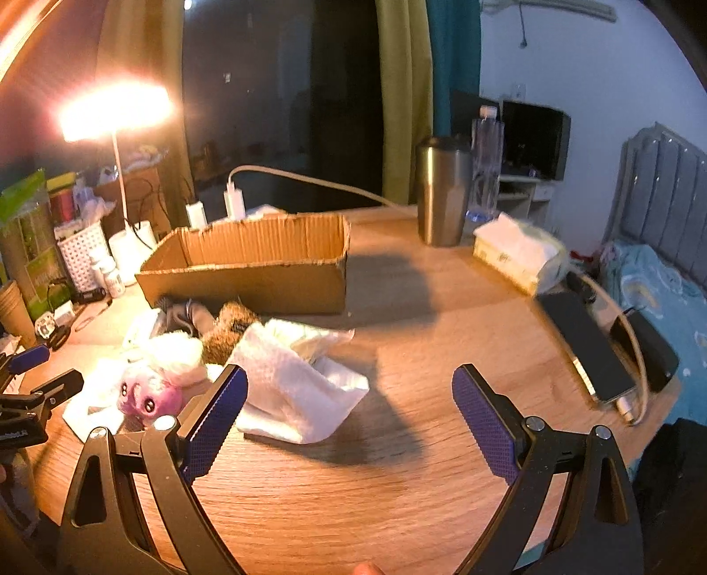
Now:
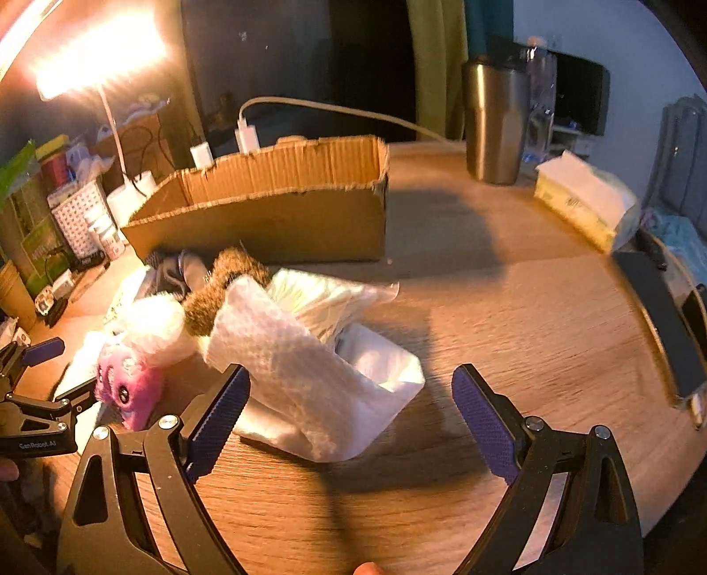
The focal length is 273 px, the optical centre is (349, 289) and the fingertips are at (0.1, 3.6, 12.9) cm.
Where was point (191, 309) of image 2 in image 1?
[207, 344]
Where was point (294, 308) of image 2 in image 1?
[286, 344]
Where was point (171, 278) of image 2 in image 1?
[180, 321]
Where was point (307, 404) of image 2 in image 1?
[295, 401]
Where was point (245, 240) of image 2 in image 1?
[241, 295]
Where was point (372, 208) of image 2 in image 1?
[336, 277]
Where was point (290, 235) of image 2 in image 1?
[276, 293]
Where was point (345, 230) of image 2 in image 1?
[316, 291]
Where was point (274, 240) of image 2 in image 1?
[263, 296]
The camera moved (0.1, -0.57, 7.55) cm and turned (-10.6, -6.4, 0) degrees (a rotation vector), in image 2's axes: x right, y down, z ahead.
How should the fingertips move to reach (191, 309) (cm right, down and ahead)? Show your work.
Match in image 1: (207, 344)
Lens distortion: large, but it mostly cancels out here
With the camera's turn undone = (207, 344) rotated by (10.6, 6.4, 0) degrees = (246, 291)
Disparity in x = 246 - 191 = 55 px
Pixels from centre = 246 - 349 = -103 px
Depth = (focal length * move right - pixels from centre * move ahead) / disparity = (273 * 0.1 - (-103) * 7.55) / 55 = (27.3 - (-777.65)) / 55 = 804.95 / 55 = 14.6 cm
Right of the camera ~ -9.6 cm
Down from the camera ~ 1.2 cm
From the fingertips = (right, down, depth) - fingertips = (-9.6, 1.2, 14.6) - (0.1, 3.6, 12.9) = (-9.7, -2.4, 1.7) cm
Is that point where the fingertips would close? no
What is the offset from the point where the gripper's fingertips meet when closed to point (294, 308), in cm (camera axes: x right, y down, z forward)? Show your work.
Match in image 1: (286, 344)
Lens distortion: too large to triangulate
Depth ~ 14.5 cm
Right of the camera = (x - centre x) * depth / focal length = (294 - 349) * 14.5 / 273 = -2.9 cm
Down from the camera = (y - centre y) * depth / focal length = (308 - 289) * 14.5 / 273 = 1.0 cm
From the fingertips = (right, down, depth) - fingertips = (-2.9, 1.0, 14.5) - (0.1, 3.6, 12.9) = (-3.0, -2.6, 1.6) cm
Is that point where the fingertips would close? no
